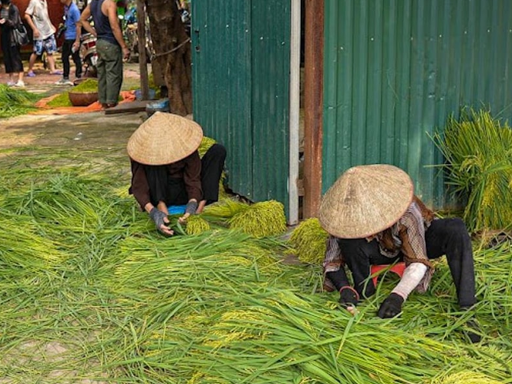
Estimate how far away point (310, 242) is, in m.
4.953
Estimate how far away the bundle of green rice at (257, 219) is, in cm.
543.0
